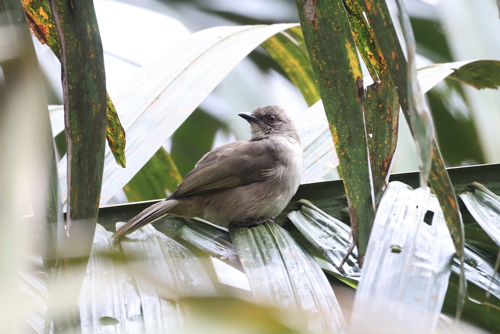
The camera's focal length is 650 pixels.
**How wide must the gripper open to fit around the green leaf @ <174, 94>?**
42 mm wide.

**In the real world, how wide is the gray bird @ <238, 178>?**
Maybe 63 mm.

**The green leaf @ <174, 94> is how far from the camera?**
Around 418 mm.

